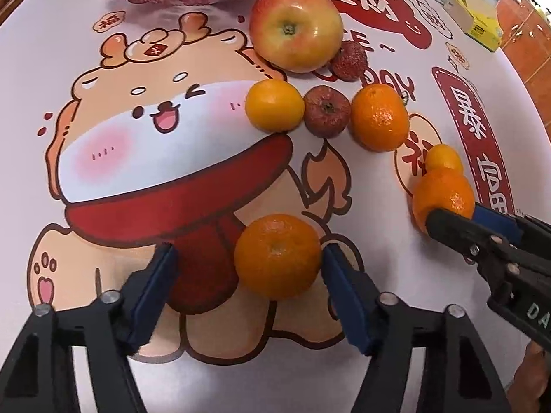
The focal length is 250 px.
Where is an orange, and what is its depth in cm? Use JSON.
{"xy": [277, 255], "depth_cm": 10.1}
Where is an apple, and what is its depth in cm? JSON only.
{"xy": [295, 26], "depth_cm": 13.8}
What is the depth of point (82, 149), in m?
0.143
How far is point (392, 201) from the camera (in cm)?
15.0
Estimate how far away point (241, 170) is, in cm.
14.8
